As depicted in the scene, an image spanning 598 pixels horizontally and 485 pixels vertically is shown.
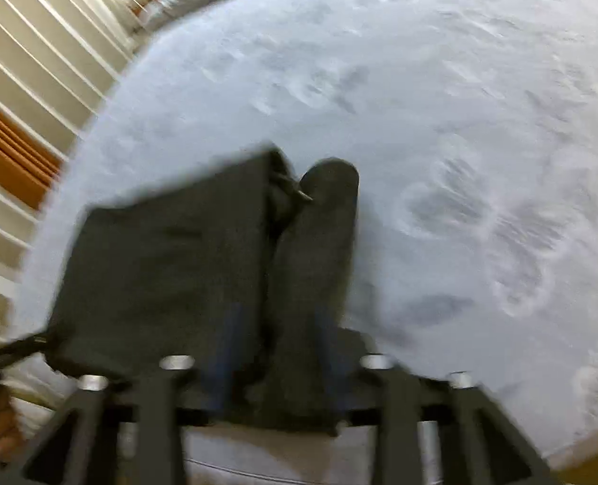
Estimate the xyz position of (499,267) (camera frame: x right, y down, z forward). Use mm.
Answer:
(122, 16, 147)

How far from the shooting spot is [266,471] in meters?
0.146

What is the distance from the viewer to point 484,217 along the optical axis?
164 mm

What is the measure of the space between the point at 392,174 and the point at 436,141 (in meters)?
0.048

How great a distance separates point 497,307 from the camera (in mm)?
138

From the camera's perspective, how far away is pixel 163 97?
0.462m

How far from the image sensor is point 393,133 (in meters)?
0.220

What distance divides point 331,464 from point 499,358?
114 mm

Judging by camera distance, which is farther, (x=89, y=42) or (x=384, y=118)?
(x=89, y=42)

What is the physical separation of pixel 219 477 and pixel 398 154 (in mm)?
274

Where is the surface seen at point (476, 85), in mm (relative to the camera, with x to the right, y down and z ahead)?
(171, -144, 208)

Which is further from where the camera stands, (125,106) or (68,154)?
(68,154)

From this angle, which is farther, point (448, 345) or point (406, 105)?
point (406, 105)

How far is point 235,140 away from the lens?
0.973ft

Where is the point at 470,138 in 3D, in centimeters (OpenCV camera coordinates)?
(13.6, -7.9, 19.0)

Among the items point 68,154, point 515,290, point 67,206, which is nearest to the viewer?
point 515,290

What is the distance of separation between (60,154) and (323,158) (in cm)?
144.2

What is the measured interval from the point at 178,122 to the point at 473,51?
0.405 metres

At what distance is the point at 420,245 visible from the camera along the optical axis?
0.175 m

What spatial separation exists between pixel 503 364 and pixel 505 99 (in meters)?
0.217

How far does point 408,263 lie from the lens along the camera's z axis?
17.3cm

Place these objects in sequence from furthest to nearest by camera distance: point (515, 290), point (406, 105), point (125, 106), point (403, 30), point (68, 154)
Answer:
point (68, 154) → point (125, 106) → point (403, 30) → point (406, 105) → point (515, 290)

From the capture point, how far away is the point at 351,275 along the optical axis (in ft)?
0.602
